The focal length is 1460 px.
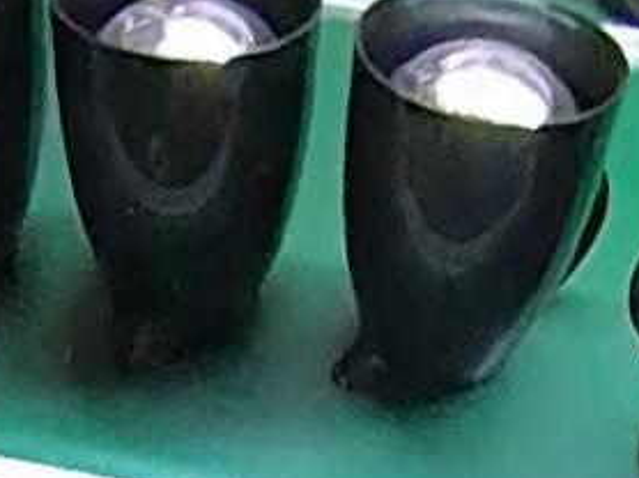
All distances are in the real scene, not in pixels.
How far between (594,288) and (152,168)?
28.0cm

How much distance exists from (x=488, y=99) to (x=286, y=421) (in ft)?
0.721

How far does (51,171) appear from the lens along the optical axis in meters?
0.774

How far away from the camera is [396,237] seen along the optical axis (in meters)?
0.751

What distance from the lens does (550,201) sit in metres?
0.714

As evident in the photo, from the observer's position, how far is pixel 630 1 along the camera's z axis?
108.1 centimetres

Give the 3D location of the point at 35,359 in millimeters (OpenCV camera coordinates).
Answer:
(-176, 75, 909)

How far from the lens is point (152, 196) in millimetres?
799

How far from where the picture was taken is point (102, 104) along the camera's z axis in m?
0.724

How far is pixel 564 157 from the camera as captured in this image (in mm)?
693

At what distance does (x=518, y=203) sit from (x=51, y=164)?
0.244 m

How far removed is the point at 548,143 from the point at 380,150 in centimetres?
8.2

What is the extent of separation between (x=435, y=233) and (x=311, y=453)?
162mm

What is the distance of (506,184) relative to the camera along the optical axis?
719 millimetres

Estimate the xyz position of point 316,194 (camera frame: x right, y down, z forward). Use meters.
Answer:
(-0.002, -0.023, 0.757)

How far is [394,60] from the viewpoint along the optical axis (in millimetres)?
731

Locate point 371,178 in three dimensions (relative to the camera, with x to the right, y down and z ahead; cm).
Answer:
(2.6, -3.0, 72.8)

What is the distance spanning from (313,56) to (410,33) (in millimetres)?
54
